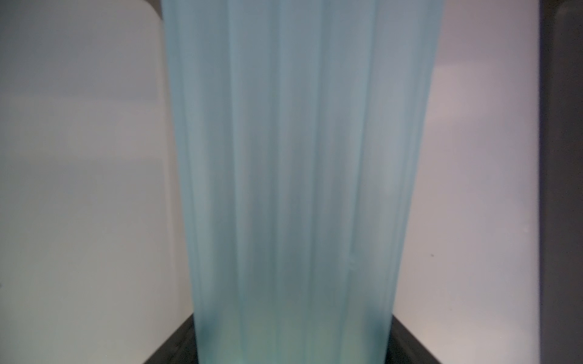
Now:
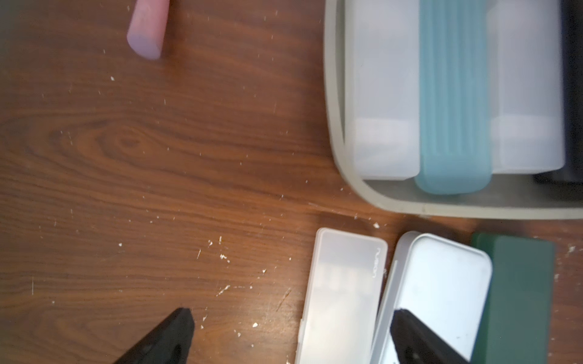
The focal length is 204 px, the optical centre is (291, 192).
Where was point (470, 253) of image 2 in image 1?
out of view
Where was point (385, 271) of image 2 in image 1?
out of view
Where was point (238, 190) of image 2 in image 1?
out of view
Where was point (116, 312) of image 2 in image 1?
out of view
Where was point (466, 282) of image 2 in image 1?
out of view
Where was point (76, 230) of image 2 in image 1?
out of view
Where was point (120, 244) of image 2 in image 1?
out of view
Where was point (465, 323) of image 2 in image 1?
out of view
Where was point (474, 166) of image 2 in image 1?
out of view
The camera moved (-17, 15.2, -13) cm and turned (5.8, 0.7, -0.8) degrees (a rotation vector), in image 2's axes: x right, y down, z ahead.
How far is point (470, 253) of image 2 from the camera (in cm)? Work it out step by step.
In image 1: out of view, so can't triangulate
Depth by eye ≈ 20.4 cm
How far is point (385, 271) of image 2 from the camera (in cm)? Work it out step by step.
In image 1: out of view, so can't triangulate
Depth by eye ≈ 22.7 cm
